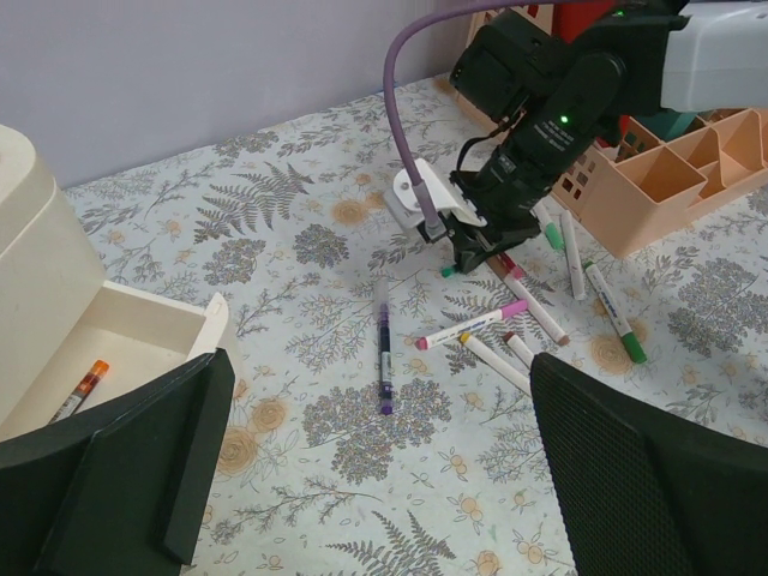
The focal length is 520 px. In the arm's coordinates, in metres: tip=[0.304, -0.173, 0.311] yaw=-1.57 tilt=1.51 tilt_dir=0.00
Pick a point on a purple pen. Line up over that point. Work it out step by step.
Purple pen: at (381, 282)
Going straight down, the gripper lands at: (349, 553)
Error right in the image: about 0.022 m
Error up in the image: about 0.254 m
Image right, in the arm's axes = (cos(yaw), sin(yaw)) = (cos(-1.57), sin(-1.57)) = (0.001, -1.000)
Image up, in the arm's axes = (-sin(yaw), cos(yaw)) = (1.000, 0.001)
Move = error right * image right + error up * image up = 0.022 * (0.001, -1.000) + 0.254 * (1.000, 0.001) = (0.254, -0.022) m
New position = tip + move = (0.304, -0.173) + (0.254, -0.022) = (0.558, -0.195) m
Length of the move = sqrt(0.254^2 + (-0.022)^2) = 0.255 m
Lined up before the move (within 0.02 m)? 0.255 >= 0.02, so no
